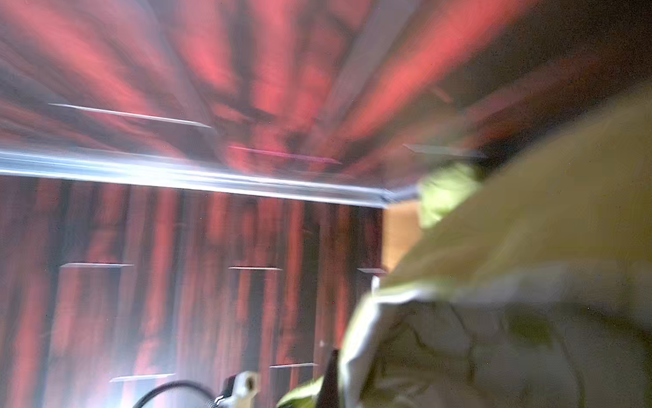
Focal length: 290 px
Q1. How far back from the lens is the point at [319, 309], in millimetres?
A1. 792 mm, roughly.

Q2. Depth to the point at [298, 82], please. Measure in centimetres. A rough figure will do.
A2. 20 cm from the camera.

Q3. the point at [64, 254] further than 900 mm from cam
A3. no

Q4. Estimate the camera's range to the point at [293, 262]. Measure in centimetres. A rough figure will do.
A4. The point at [293, 262] sits about 78 cm away.

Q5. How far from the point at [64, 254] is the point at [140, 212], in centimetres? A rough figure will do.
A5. 16 cm or so.

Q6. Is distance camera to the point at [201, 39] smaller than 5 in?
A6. no

